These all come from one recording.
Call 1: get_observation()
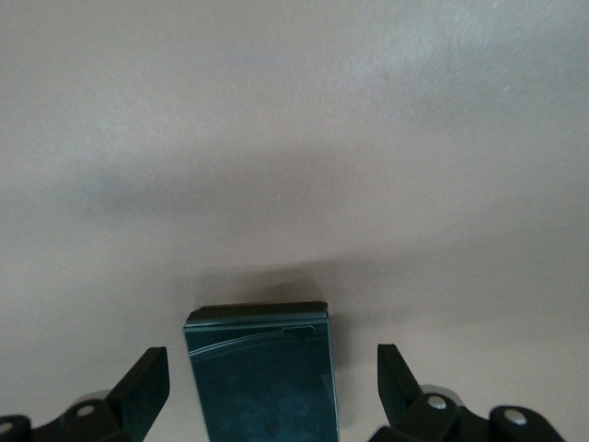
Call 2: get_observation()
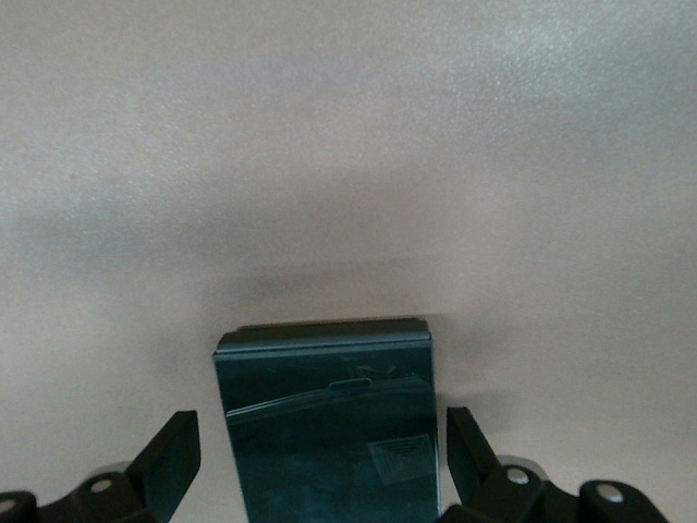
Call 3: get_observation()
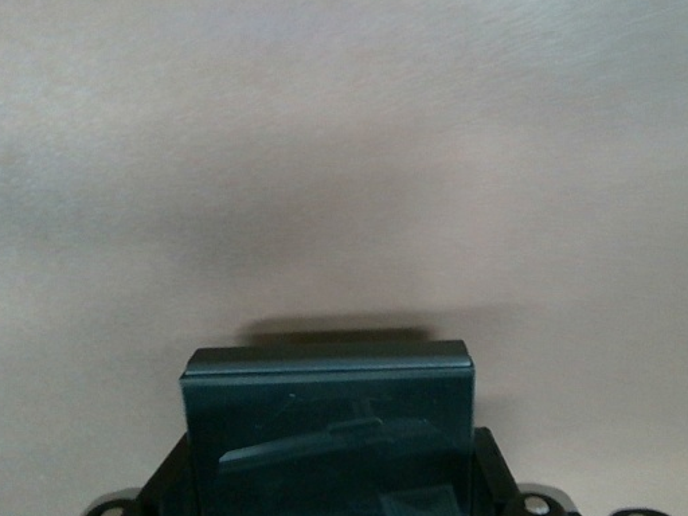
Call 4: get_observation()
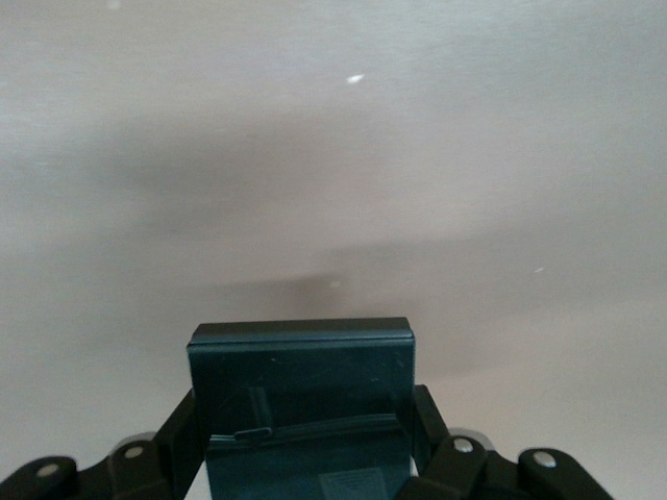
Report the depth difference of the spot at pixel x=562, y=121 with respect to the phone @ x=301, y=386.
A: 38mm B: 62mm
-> B
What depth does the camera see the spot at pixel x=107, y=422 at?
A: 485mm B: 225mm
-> B
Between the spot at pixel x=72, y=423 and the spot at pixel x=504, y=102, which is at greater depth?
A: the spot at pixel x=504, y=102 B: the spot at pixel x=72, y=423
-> B
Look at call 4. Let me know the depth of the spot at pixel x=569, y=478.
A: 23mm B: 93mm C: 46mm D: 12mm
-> B
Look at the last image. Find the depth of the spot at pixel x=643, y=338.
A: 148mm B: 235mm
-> B
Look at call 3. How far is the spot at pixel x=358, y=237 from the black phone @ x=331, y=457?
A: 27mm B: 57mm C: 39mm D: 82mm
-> B
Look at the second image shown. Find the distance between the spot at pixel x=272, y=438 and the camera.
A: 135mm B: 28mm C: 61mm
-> A
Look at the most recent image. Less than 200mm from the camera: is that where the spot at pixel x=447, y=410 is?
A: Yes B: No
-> B
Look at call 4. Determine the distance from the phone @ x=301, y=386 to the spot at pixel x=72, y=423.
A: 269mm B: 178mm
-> B
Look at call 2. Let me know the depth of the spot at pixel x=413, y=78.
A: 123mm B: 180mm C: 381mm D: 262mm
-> A
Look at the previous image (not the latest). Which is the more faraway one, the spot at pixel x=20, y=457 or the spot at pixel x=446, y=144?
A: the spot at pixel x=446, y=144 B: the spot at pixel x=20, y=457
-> B
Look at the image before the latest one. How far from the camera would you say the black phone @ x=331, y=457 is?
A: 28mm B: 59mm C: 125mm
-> C
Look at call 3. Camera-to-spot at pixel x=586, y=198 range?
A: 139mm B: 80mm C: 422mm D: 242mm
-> A
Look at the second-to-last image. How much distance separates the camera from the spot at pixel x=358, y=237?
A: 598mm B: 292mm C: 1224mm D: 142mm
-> D
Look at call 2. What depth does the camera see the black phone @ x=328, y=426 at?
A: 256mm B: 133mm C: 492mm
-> B
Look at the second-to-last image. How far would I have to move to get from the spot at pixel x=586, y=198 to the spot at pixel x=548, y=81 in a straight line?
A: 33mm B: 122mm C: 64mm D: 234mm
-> A
